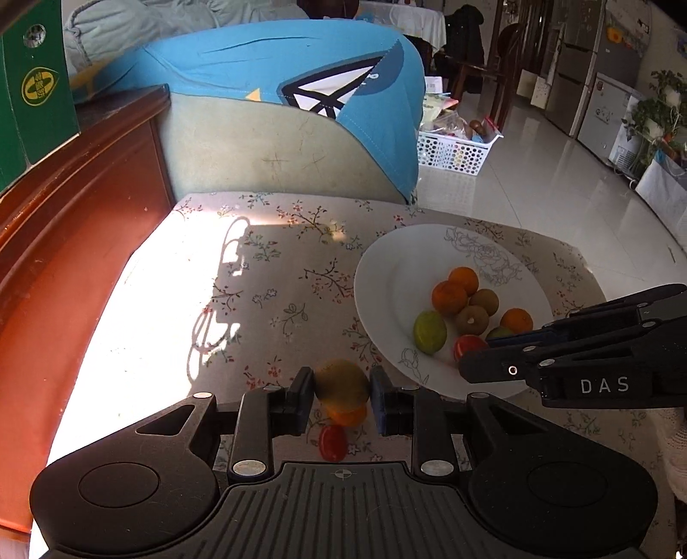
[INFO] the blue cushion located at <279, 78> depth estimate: 27.8 cm.
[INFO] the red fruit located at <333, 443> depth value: 19.8 cm.
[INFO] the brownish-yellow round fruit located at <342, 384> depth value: 13.6 cm.
